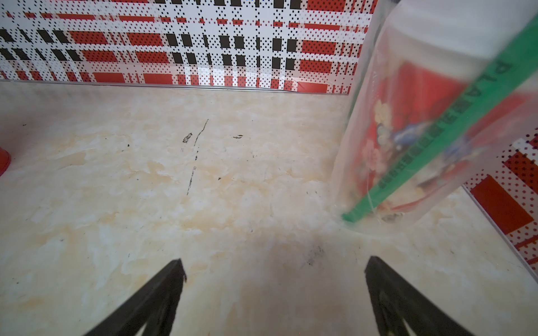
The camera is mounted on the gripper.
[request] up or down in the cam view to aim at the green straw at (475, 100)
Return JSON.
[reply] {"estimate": "up"}
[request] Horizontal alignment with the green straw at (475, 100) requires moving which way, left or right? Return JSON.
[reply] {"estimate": "right"}
